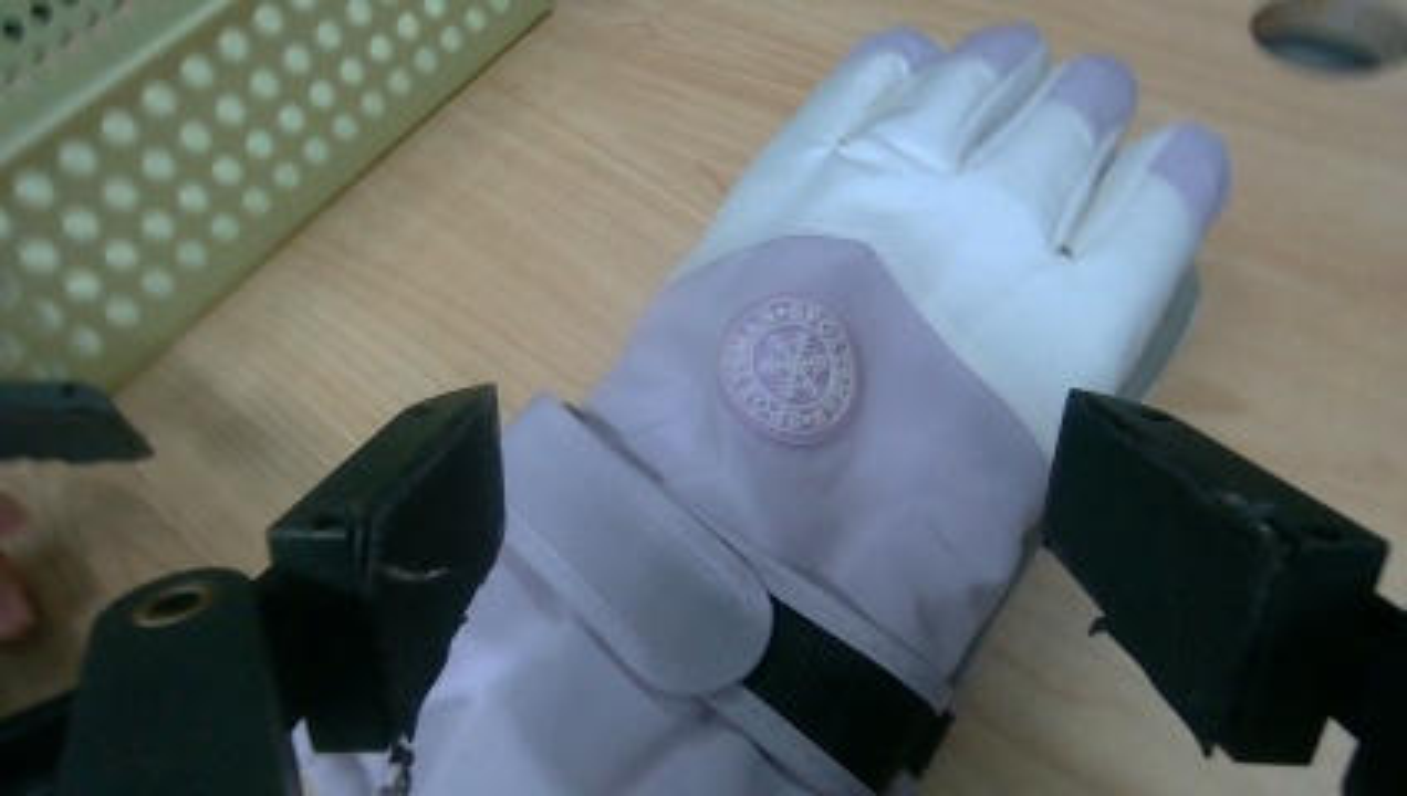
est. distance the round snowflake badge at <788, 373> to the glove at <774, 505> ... 2.5 cm
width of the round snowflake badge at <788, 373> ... 2.7 cm
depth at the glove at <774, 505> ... 13.4 cm
